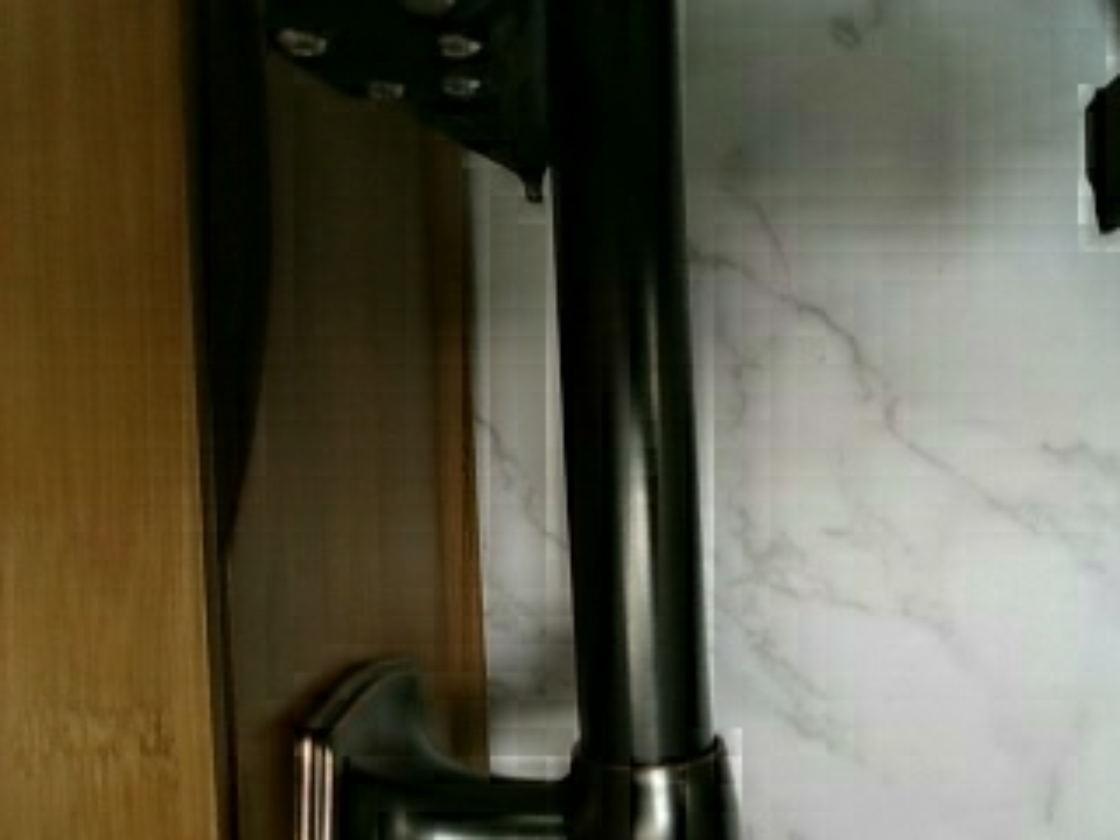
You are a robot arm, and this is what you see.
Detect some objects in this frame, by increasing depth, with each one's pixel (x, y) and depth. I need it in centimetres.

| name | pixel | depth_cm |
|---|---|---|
| black metal pipe | [614, 64] | 16.5 |
| wooden board | [355, 537] | 18.6 |

